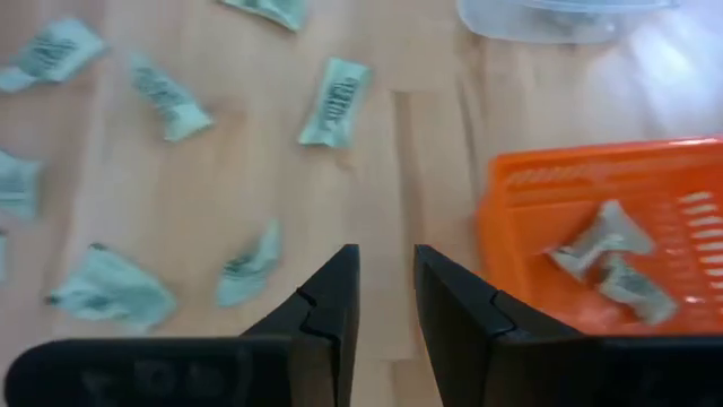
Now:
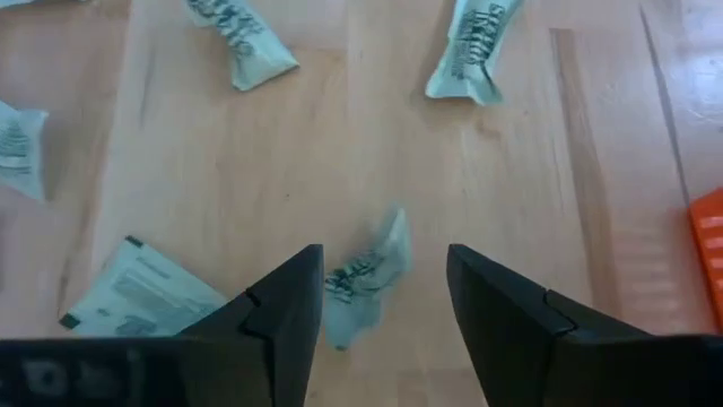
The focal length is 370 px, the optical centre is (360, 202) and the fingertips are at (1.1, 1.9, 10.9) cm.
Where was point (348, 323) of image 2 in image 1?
[233, 292]
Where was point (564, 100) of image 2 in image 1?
[399, 143]
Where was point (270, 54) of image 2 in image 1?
[191, 118]
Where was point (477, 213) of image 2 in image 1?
[332, 222]
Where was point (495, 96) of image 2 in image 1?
[343, 142]
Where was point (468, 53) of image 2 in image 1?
[327, 112]
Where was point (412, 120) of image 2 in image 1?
[291, 159]
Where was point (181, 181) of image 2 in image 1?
[130, 206]
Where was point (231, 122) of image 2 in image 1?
[164, 164]
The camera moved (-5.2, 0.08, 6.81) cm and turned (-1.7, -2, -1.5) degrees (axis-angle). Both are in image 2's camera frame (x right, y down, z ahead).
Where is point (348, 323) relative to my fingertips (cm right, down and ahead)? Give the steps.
Same point in image 1: (233, 292)
Lens distortion: small
Corrected for the turn = (233, 292) rotated by (1.7, 2, 1.5) degrees = (246, 276)
Parallax in x = 246 - 348 = -102 px
Pixels from centre = 246 - 360 = -114 px
Depth = (focal length * move right - pixels from centre * move ahead) / parallax = (370 * (-5.2) - (-114) * 6.81) / (-102) = (-1924 - (-776.34)) / (-102) = -1147.66 / (-102) = 11.3 cm
Right of the camera = (x - centre x) * depth / focal length = (348 - 360) * 11.3 / 370 = -0.4 cm
Down from the camera = (y - centre y) * depth / focal length = (323 - 202) * 11.3 / 370 = 3.7 cm
Offset = (right, down, depth) - fingertips = (-0.4, 3.7, 11.3) - (1.1, 1.9, 10.9) = (-1.5, 1.8, 0.4) cm
Would the fingertips close on that exact spot? no
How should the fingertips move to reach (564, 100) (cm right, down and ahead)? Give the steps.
Same point in image 1: (399, 143)
Lens distortion: small
Corrected for the turn = (399, 143) rotated by (1.7, 2, 1.5) degrees = (414, 133)
Parallax in x = 414 - 564 = -150 px
Pixels from centre = 414 - 360 = 54 px
Depth = (focal length * move right - pixels from centre * move ahead) / parallax = (370 * (-5.2) - 54 * 6.81) / (-150) = (-1924 - 367.74) / (-150) = -2291.74 / (-150) = 15.3 cm
Right of the camera = (x - centre x) * depth / focal length = (564 - 360) * 15.3 / 370 = 8.4 cm
Down from the camera = (y - centre y) * depth / focal length = (100 - 202) * 15.3 / 370 = -4.2 cm
Offset = (right, down, depth) - fingertips = (8.4, -4.2, 15.3) - (1.1, 1.9, 10.9) = (7.3, -6.1, 4.4) cm
Would the fingertips close on that exact spot? no
